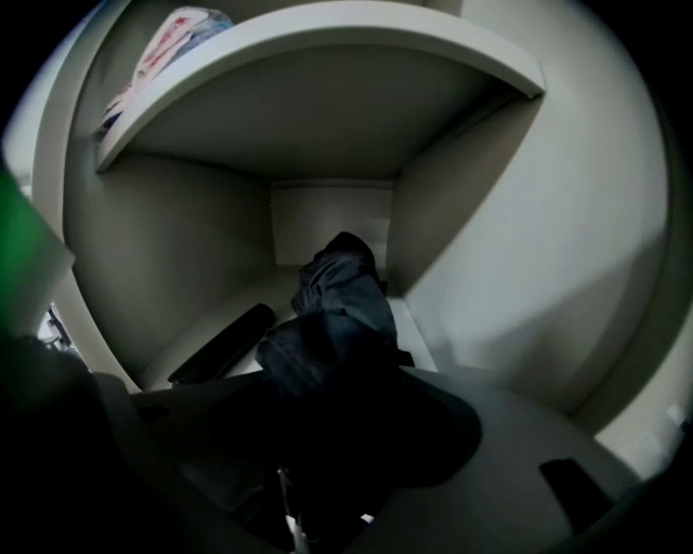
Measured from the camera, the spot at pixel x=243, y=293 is twenty-five centimetres away.
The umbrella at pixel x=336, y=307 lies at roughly eleven centimetres from the camera.
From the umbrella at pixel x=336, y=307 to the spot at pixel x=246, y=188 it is twenty-nine centimetres.
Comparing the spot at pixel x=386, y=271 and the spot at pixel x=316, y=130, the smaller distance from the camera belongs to the spot at pixel x=316, y=130.
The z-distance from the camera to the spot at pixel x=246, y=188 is twenty-five centimetres.
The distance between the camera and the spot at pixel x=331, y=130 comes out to twelve centimetres.
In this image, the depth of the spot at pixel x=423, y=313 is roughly eighteen centimetres.
